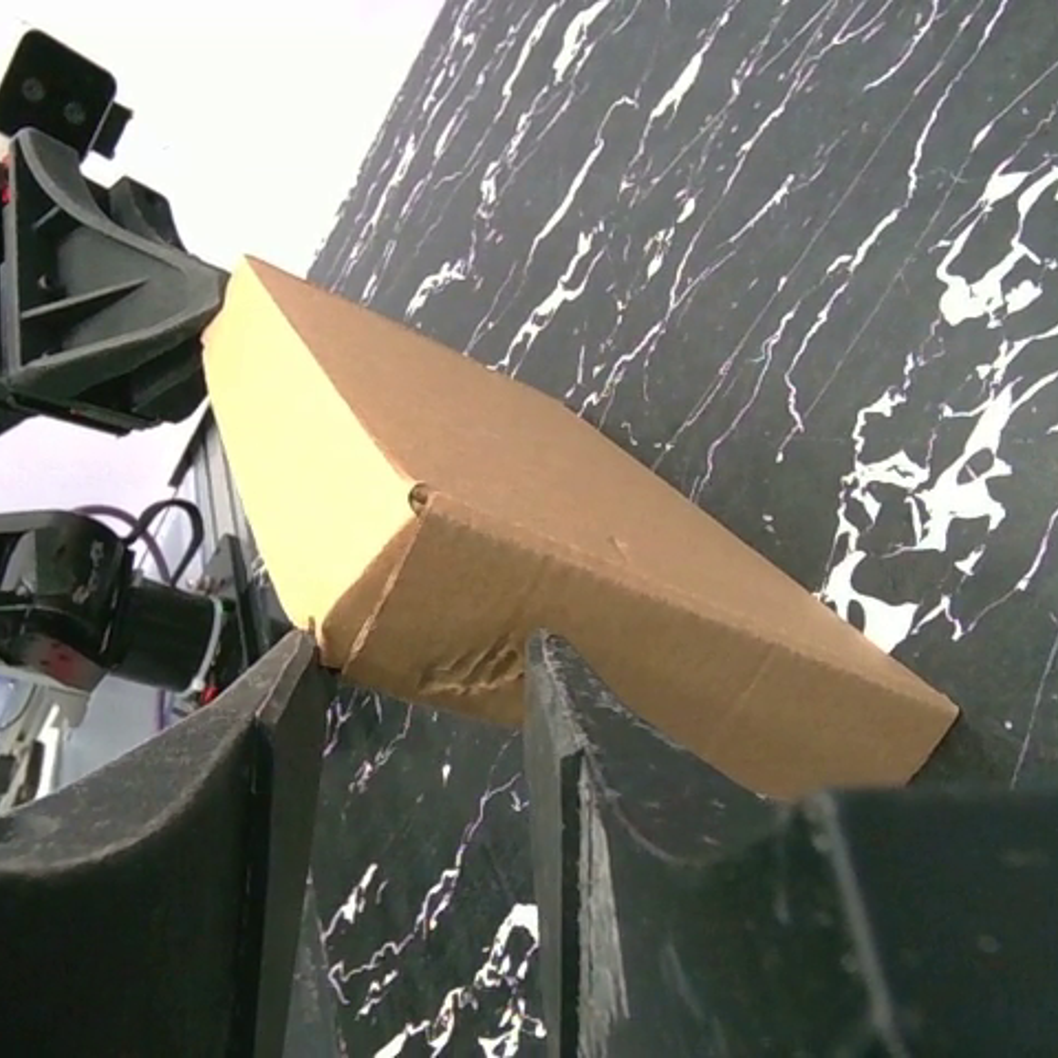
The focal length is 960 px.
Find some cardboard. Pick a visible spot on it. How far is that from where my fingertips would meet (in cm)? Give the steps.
Where the fingertips would meet: pixel (425, 652), depth ~ 14.9 cm
Cardboard: pixel (463, 527), depth ~ 13.8 cm
Forward = object depth - fingertip depth = 13.8 - 14.9 = -1.1 cm
Right of the fingertips ~ 0.6 cm
Down from the fingertips ~ -1.9 cm
Total distance = sqrt(forward**2 + right**2 + down**2) = sqrt((-1.1)**2 + 0.6**2 + (-1.9)**2) = 2.3 cm
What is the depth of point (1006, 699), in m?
0.19
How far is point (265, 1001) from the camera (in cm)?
10.0
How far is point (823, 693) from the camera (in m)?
0.18
